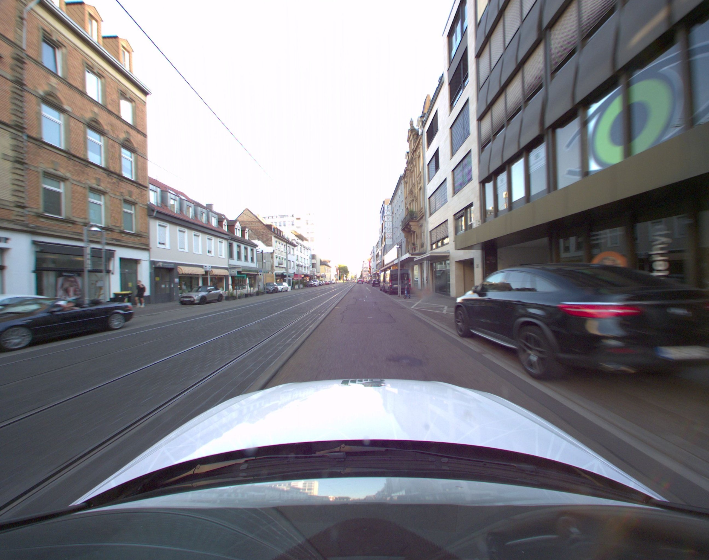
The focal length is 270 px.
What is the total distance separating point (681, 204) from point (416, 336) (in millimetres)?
6257

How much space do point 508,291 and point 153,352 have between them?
7266 mm

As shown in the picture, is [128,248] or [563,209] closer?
[563,209]

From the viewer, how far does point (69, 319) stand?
7.91 meters

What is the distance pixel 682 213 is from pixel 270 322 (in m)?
11.0

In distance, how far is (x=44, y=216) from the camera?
13.7 meters

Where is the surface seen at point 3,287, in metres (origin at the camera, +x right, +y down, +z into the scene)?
(-20.47, 0.53, 15.24)

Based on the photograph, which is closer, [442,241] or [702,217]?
[702,217]

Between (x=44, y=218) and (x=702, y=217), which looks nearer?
(x=702, y=217)

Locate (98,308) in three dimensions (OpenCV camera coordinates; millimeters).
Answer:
(-8744, 986, 8872)

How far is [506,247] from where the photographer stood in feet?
47.3

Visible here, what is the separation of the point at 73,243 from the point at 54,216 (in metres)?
1.56

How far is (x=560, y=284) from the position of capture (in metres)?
3.64

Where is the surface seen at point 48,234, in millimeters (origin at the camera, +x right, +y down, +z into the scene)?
(-16183, -2241, 13801)

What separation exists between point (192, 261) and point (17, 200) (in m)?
13.6

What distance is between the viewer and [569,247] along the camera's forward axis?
9204 millimetres

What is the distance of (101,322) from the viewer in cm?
885

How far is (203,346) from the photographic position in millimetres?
6127

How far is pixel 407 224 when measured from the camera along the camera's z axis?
3141 centimetres

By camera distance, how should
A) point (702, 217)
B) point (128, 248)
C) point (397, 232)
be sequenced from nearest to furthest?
point (702, 217) < point (128, 248) < point (397, 232)

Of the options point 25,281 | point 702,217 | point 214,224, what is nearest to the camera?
point 702,217

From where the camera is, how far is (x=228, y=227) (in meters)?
36.7

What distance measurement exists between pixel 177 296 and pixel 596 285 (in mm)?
28007
